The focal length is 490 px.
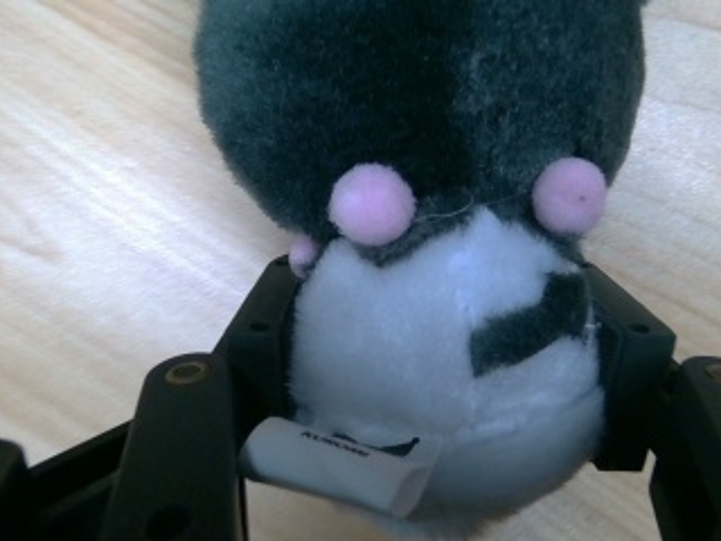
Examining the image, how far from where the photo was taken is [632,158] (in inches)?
4.15

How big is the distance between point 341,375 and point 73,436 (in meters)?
0.095

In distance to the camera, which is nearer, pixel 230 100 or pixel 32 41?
pixel 230 100

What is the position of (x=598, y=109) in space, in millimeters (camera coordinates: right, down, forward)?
(29, -20, 59)

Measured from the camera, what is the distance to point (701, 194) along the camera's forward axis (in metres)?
0.105

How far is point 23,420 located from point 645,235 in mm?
155

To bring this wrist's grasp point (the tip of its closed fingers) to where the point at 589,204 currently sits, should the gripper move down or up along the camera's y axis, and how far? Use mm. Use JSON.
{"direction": "up", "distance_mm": 16}

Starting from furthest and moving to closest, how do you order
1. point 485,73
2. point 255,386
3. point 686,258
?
point 686,258
point 255,386
point 485,73

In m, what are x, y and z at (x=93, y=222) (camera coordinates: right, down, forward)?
(-0.062, -0.011, 0.117)

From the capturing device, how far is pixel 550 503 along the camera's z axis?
115 millimetres

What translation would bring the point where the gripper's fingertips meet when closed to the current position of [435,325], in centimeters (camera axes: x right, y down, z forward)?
(-0.6, -0.2, -5.7)

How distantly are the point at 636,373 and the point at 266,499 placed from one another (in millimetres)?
89

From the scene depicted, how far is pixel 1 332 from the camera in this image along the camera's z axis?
0.401 ft

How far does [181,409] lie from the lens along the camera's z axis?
64 mm

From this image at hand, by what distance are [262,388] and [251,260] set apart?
47 mm

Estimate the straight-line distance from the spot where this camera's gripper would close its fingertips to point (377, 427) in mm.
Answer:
53

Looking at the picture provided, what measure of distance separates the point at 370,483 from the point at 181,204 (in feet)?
0.274

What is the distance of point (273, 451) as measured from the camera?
0.061 metres

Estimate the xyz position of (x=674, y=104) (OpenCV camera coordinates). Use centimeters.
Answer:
(6.9, -3.7, 10.4)

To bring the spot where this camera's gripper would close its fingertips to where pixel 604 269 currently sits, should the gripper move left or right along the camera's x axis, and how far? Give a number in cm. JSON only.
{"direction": "right", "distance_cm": 4.1}

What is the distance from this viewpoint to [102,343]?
12.0 cm

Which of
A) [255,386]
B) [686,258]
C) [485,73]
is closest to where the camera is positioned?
[485,73]

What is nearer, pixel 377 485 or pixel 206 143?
pixel 377 485

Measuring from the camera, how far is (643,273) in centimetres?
10.8

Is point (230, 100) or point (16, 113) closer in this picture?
point (230, 100)

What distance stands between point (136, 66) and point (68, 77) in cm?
1.6

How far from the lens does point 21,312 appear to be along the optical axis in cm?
12.1
